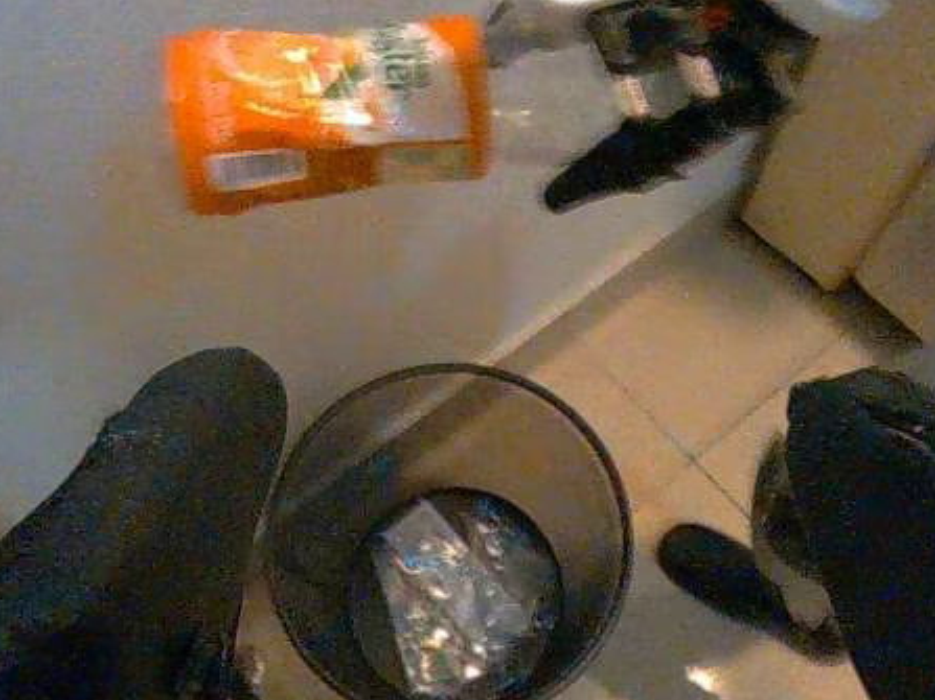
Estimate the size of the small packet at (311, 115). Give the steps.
True size ≈ 9.6 cm
Edges: (175, 123), (488, 106)
Apparent size = sqrt((488 - 175)^2 + (123 - 106)^2) = 313 px
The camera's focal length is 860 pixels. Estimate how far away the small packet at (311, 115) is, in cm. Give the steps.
Depth = focal length * true size / apparent size = 860 * 9.6 / 313 = 26.4 cm
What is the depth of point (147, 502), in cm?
6.8
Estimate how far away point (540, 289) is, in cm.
79.0
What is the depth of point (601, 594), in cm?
68.0
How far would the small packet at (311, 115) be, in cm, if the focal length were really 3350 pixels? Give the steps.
Depth = focal length * true size / apparent size = 3350 * 9.6 / 313 = 102.7 cm
